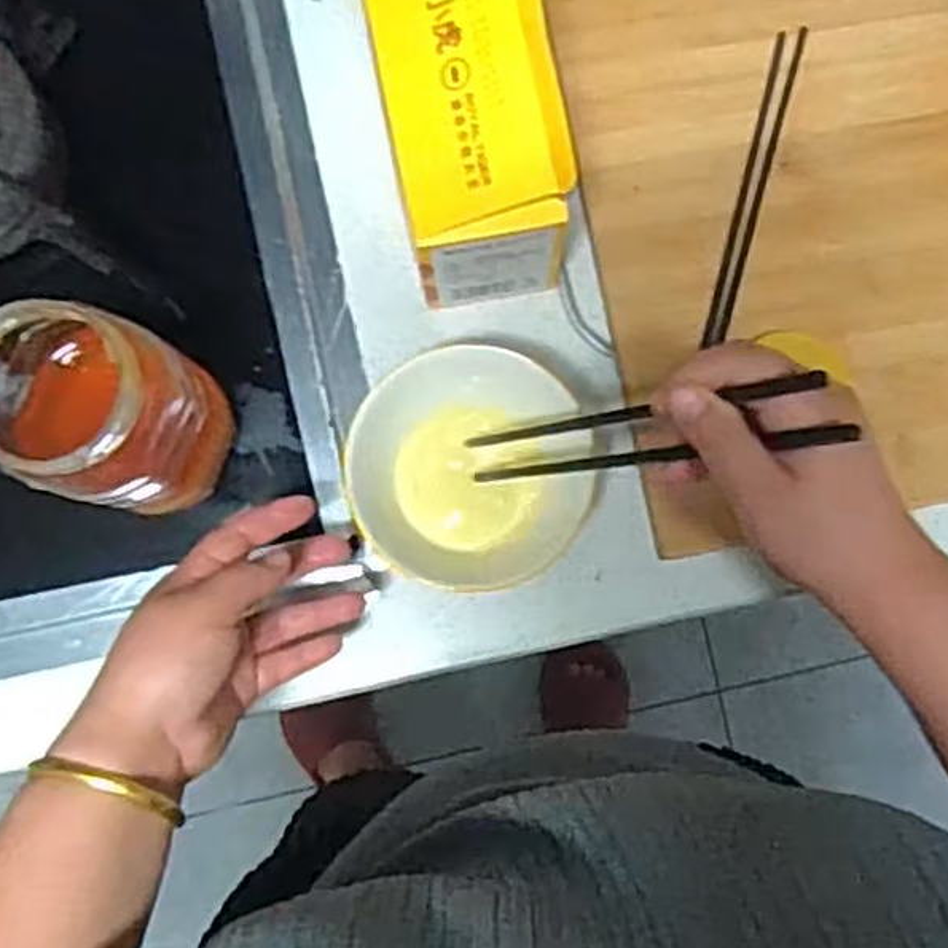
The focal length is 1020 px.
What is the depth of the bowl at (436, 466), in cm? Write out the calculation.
Edge pixels: (343, 479), (599, 479)
Actual size ≈ 13.5 cm
Apparent size = 599 - 343 = 256 px
Distance = focal length × actual size / apparent size = 1020 × 13.5 / 256 = 53.8 cm
